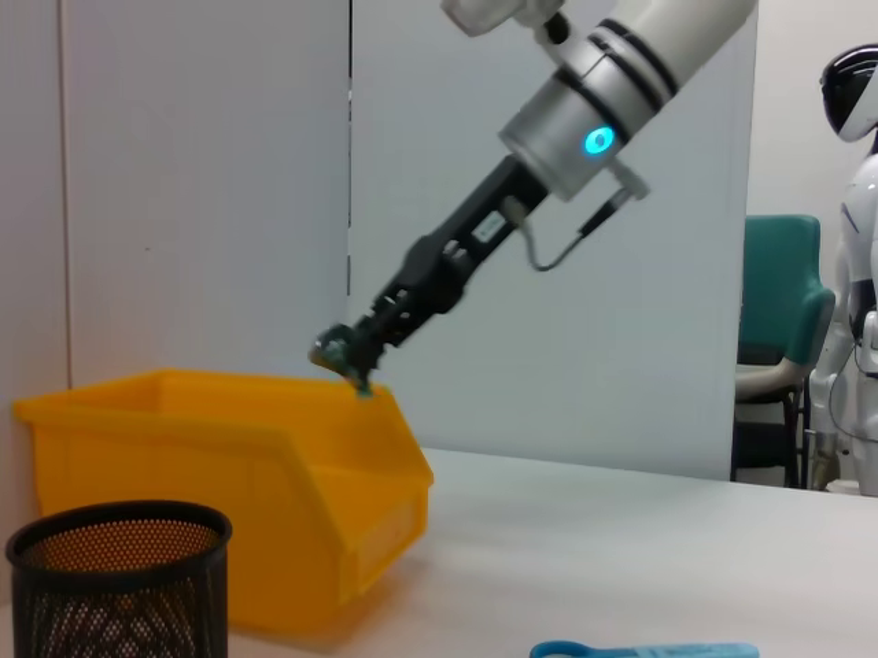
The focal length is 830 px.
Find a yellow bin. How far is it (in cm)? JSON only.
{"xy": [233, 455], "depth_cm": 45.3}
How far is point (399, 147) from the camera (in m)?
0.874
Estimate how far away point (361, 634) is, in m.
0.471
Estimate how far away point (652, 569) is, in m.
0.570
